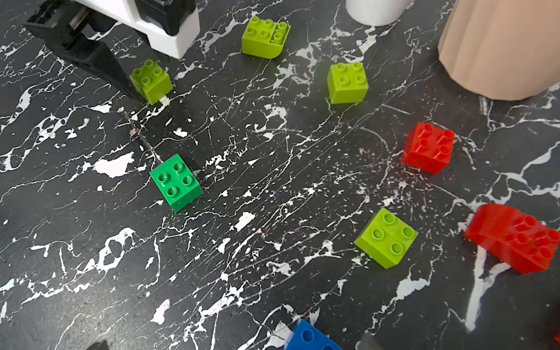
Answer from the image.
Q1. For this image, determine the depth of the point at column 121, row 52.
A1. 32.0 centimetres

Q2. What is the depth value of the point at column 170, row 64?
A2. 31.7 centimetres

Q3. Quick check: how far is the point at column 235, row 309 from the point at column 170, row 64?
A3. 26.3 centimetres

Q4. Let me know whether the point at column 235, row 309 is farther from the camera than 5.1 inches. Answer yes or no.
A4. Yes

